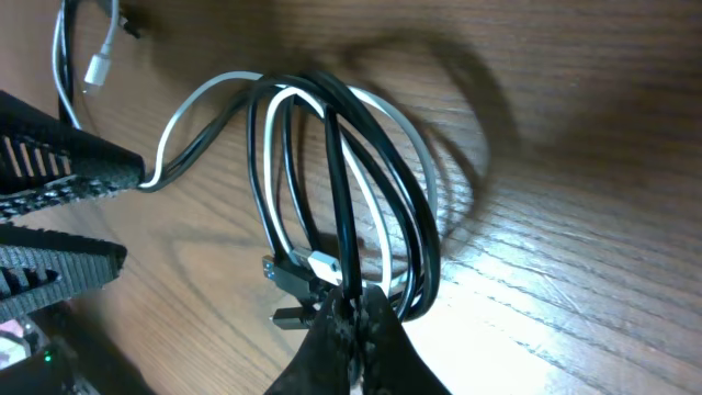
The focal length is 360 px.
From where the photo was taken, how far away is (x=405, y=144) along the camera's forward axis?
143mm

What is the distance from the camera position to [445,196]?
0.138 meters

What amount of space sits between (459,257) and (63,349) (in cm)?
42.6

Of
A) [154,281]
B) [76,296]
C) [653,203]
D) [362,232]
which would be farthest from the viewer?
[76,296]

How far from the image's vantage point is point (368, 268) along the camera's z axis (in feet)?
0.537

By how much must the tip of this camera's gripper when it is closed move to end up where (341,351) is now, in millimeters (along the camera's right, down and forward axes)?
(-1, -5, -26)

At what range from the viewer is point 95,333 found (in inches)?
14.36

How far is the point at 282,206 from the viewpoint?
0.187 meters

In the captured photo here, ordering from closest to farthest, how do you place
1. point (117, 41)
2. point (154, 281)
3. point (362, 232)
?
point (362, 232) → point (117, 41) → point (154, 281)

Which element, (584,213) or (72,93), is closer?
(584,213)

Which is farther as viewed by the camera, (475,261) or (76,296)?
(76,296)

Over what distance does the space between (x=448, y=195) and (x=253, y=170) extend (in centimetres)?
9.8

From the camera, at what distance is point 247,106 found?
0.555 ft

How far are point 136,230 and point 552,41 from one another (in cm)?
29.4

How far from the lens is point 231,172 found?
0.203 m

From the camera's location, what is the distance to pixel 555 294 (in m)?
0.124

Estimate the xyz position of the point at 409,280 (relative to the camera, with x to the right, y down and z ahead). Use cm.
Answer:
(2.0, 2.8, 11.8)

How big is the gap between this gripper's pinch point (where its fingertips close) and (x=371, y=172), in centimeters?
5.0

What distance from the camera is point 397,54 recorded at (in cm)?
13.8

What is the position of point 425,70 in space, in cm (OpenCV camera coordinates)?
(2.9, -4.7, 13.4)

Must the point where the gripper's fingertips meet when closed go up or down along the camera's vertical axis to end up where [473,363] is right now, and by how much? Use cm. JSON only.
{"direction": "down", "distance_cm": 3.4}

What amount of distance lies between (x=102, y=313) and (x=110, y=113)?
20.4 centimetres

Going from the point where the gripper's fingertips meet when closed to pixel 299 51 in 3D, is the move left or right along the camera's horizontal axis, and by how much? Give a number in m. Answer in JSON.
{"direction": "left", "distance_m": 0.022}

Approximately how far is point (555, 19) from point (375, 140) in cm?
6.7

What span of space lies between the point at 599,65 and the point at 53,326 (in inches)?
20.29

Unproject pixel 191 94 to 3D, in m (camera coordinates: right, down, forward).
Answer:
(-0.091, -0.059, 0.206)

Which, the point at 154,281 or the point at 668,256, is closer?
the point at 668,256
